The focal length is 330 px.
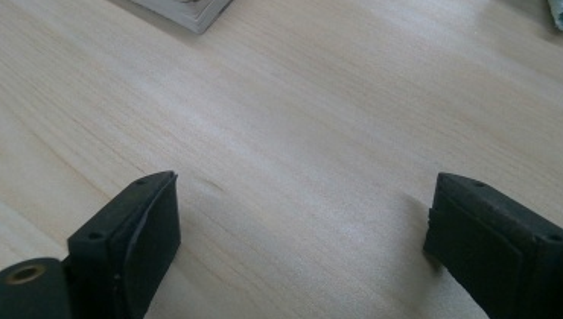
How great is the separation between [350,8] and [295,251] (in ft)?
0.329

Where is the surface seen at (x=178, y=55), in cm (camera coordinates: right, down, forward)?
(-3.9, -4.0, 12.6)

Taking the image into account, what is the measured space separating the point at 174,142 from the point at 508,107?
121 millimetres

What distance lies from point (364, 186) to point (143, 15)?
108mm

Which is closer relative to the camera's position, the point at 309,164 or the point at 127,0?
the point at 309,164

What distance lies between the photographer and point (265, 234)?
3.99 inches

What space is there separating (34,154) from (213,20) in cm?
8.2

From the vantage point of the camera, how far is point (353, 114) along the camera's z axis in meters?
0.119

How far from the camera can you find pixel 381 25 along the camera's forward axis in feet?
0.440

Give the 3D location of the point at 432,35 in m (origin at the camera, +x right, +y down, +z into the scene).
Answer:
(0.060, -0.049, 0.133)

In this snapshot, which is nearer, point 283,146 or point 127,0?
point 283,146

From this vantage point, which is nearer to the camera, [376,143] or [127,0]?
[376,143]

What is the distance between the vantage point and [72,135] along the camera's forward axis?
0.113 m

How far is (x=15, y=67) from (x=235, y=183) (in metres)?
0.096

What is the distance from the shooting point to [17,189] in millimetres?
105

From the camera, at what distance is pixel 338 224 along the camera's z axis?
103 millimetres

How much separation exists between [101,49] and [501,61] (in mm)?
154

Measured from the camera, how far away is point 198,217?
0.103 meters

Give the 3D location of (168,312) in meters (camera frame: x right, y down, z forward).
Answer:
(-0.032, 0.044, 0.092)

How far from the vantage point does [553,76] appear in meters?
0.127

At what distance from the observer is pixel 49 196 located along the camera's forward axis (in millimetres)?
104
